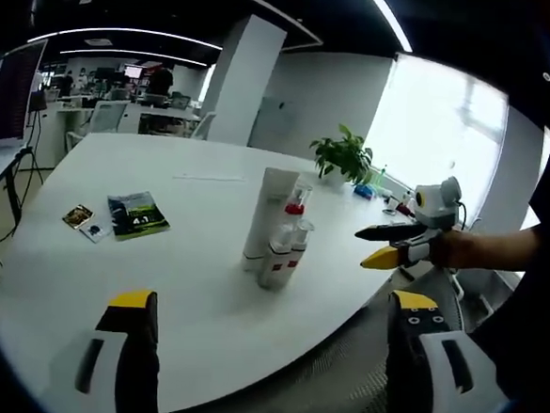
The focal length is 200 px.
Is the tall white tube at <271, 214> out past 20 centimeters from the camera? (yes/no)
Yes.
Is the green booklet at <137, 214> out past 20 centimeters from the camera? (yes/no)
Yes.
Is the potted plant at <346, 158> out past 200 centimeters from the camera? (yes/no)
No.
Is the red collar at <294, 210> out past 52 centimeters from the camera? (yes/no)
No.
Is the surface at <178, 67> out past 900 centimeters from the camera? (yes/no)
No.
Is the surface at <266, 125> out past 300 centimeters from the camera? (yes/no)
Yes.
